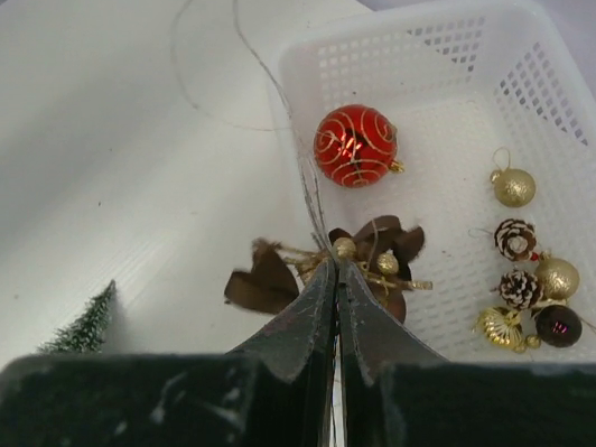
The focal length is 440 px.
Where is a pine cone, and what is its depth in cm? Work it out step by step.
Location: (514, 239)
Edge pixels: (494, 239), (536, 239)
Size in pixels = 536 - 494 = 42 px
True size ~ 3.7 cm
Depth = focal length * true size / size in pixels = 440 * 3.7 / 42 = 38.8 cm
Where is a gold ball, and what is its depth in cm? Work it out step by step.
Location: (513, 187)
Edge pixels: (493, 192), (534, 181)
Size in pixels = sqrt((534 - 493)**2 + (192 - 181)**2) = 42 px
True size ~ 3.9 cm
Depth = focal length * true size / size in pixels = 440 * 3.9 / 42 = 40.9 cm
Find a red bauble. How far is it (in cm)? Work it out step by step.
Location: (355, 146)
Edge pixels: (314, 146), (397, 146)
Size in pixels = 397 - 314 = 83 px
True size ~ 7.5 cm
Depth = focal length * true size / size in pixels = 440 * 7.5 / 83 = 39.8 cm
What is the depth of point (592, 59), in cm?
40.7
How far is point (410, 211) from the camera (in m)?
0.44
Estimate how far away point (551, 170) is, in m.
0.41
